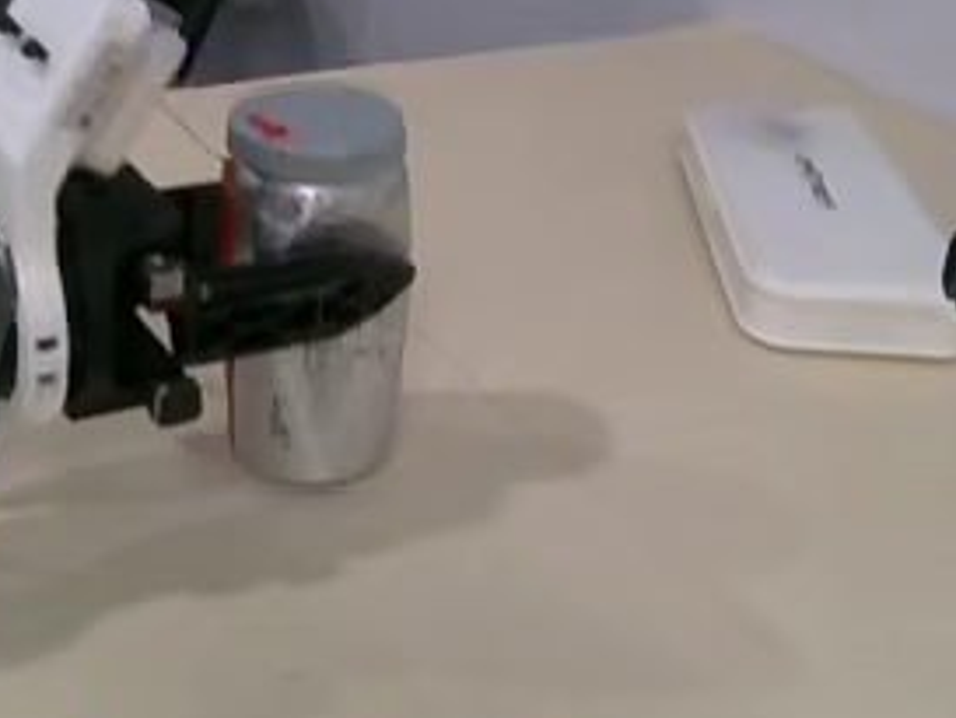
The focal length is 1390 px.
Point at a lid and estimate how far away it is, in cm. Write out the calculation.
Pixel: (299, 131)
Edges: (229, 134), (404, 134)
Span in the image = 404 - 229 = 175 px
True span: about 4.7 cm
Depth = focal length * true span / span in the image = 1390 * 4.7 / 175 = 37.3 cm
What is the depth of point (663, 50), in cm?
85.6
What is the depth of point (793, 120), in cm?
67.0
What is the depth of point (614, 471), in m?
0.44
